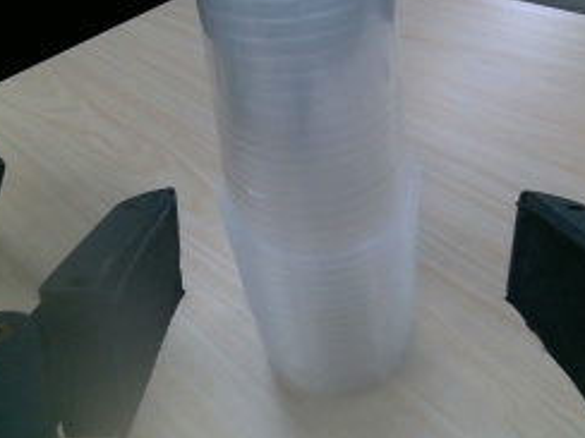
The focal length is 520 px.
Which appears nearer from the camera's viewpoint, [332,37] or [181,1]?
[332,37]

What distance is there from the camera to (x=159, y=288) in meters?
0.09

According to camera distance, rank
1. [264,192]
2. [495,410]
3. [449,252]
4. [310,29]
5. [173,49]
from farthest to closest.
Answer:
[173,49]
[449,252]
[495,410]
[264,192]
[310,29]

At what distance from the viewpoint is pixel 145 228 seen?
8.5 centimetres

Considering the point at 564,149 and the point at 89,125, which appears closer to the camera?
the point at 564,149

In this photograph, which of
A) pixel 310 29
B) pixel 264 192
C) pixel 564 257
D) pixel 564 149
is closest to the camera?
pixel 564 257

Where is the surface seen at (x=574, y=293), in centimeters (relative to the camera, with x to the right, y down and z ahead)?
(4.4, 1.2, 8.2)

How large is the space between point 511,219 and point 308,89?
19.7 cm

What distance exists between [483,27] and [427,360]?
0.32 metres

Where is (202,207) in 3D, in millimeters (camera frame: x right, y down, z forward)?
(-57, -8, 329)

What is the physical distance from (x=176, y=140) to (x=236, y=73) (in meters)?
0.26

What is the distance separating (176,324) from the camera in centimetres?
26.9

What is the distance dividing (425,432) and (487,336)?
0.06 metres

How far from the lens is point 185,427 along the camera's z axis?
0.23m

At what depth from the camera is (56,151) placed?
0.39 metres

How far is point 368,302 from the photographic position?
0.617 ft

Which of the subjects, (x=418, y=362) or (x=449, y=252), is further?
(x=449, y=252)

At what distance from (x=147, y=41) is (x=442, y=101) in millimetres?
298

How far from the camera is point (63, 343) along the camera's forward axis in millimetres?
70

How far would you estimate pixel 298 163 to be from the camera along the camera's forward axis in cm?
14.9

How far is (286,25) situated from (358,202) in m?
0.06

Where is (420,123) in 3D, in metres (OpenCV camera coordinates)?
(0.090, -0.067, 0.360)

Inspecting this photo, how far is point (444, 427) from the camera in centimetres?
21.6
